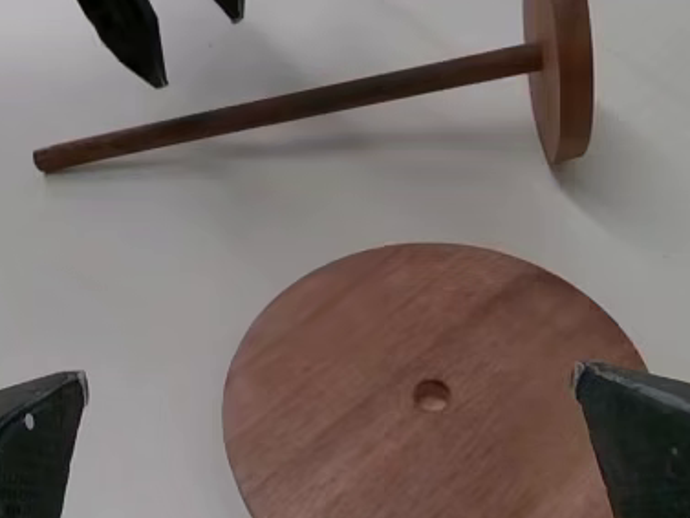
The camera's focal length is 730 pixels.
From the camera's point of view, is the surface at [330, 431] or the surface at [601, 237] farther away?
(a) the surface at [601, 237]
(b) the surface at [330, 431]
a

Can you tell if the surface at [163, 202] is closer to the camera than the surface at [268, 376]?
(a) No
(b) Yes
a

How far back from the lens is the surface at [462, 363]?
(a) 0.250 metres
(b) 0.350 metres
a

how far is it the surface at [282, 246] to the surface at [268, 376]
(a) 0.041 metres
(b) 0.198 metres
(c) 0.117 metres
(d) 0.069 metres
d

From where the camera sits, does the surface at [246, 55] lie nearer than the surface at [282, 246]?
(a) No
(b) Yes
a

